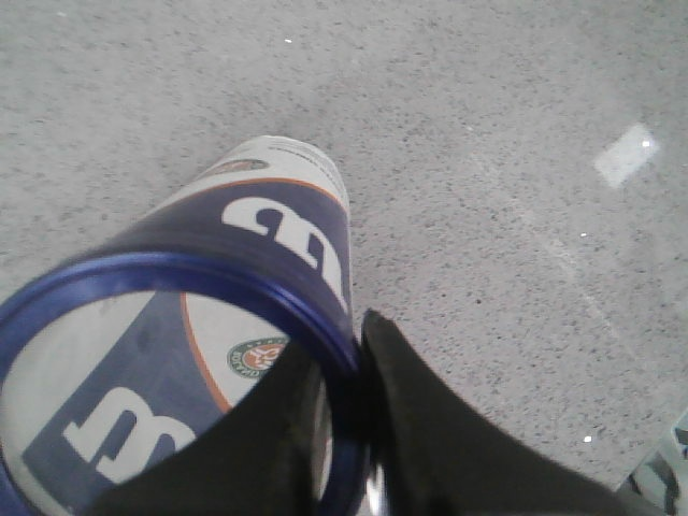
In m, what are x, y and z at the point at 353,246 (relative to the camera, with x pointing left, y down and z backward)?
(-0.005, 0.008, -0.321)

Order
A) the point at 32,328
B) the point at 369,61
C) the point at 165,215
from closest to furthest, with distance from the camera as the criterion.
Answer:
the point at 32,328, the point at 165,215, the point at 369,61

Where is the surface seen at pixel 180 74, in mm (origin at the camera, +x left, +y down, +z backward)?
(100, -97, -322)

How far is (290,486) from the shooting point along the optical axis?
0.07 meters

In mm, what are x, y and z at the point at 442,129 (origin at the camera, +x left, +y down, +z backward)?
(-65, -69, -351)

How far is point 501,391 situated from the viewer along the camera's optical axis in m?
0.32

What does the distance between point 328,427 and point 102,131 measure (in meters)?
0.26

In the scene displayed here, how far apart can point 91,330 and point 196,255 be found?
5.2 cm

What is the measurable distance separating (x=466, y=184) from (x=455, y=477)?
0.30 meters

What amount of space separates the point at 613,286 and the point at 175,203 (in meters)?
0.32

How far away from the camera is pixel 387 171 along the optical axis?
0.34 metres

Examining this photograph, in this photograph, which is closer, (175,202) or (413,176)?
(175,202)

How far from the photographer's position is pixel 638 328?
1.145ft

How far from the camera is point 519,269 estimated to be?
1.117ft

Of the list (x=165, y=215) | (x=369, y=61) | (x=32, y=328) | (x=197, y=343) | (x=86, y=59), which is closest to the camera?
(x=32, y=328)

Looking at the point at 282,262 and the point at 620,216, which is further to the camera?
the point at 620,216

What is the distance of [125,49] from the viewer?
31.8 centimetres

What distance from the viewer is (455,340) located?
0.32 meters

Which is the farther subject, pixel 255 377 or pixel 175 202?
pixel 255 377

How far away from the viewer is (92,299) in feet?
0.30

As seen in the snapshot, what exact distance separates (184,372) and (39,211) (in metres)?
0.20

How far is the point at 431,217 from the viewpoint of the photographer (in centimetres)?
33.6

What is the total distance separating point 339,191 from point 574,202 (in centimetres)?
20.1
